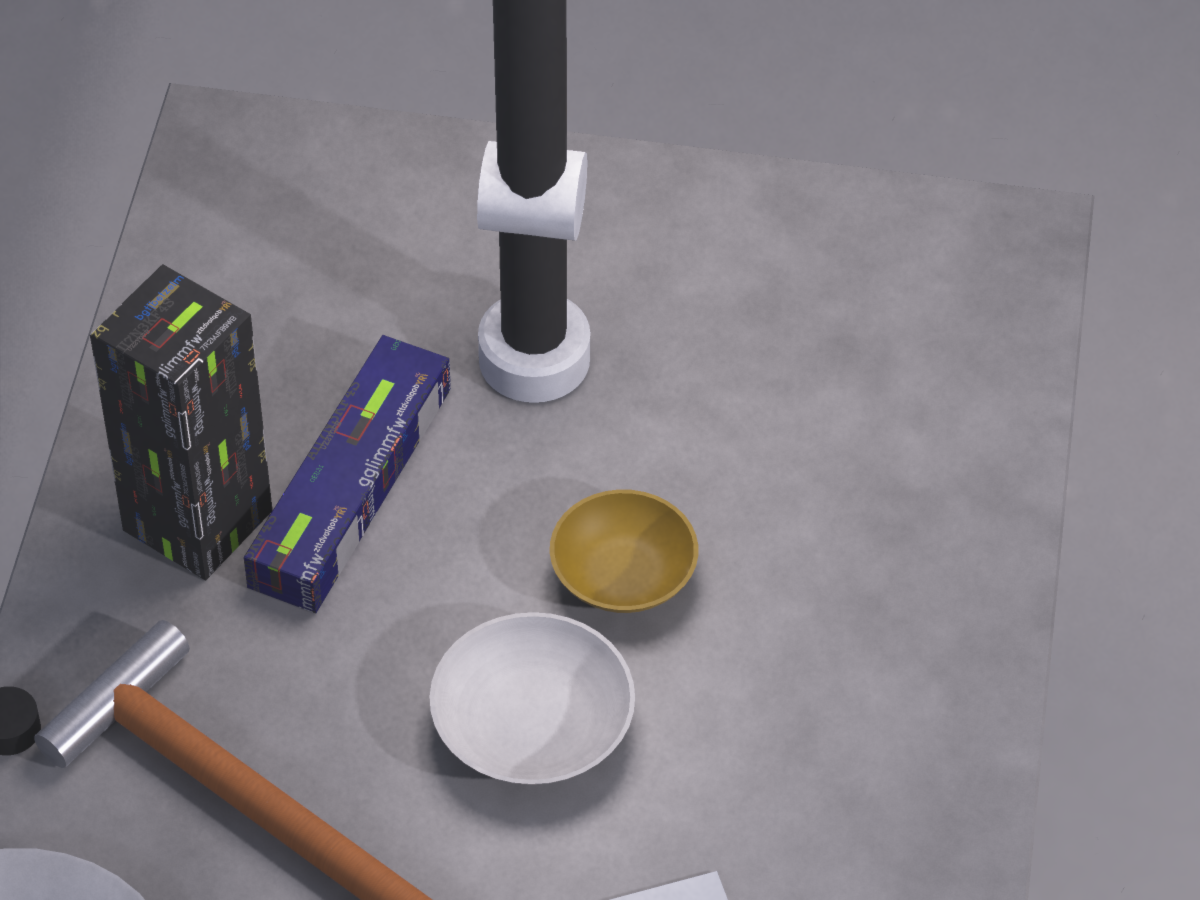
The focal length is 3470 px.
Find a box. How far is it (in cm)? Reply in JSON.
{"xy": [183, 420], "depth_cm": 208.3}
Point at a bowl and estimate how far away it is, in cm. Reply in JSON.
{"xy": [624, 550], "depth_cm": 222.7}
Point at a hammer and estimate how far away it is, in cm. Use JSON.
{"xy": [209, 763], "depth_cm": 210.2}
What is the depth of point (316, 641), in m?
2.187
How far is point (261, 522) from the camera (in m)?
2.243
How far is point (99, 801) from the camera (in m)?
2.114
